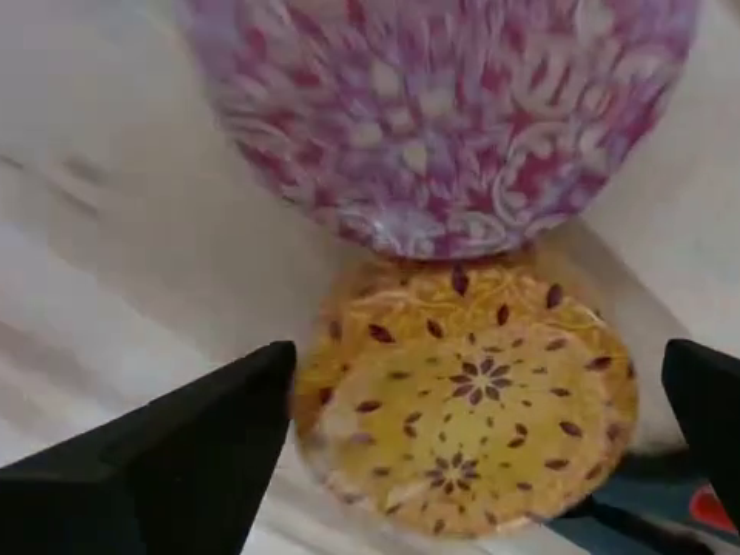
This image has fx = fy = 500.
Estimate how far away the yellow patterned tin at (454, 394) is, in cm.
8.4
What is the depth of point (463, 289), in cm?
7.5
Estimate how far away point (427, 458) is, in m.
0.091
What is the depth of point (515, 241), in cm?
7.0
